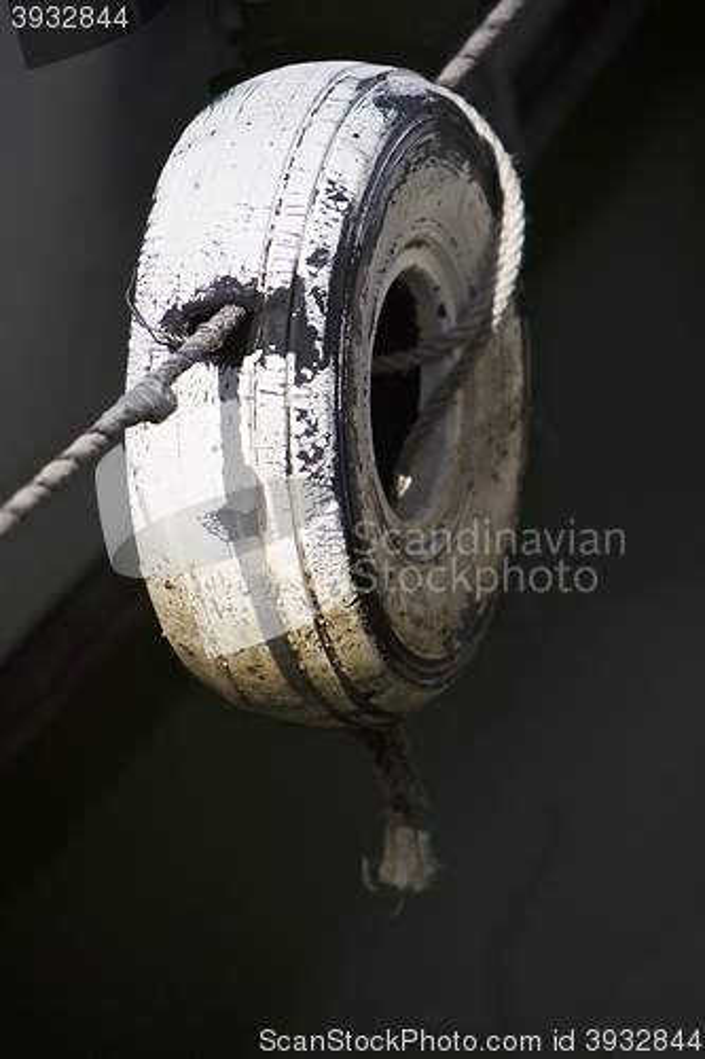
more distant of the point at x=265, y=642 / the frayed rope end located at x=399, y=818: the frayed rope end located at x=399, y=818
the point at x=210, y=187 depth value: 56 centimetres
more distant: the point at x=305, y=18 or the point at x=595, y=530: the point at x=595, y=530
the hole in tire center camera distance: 75 centimetres
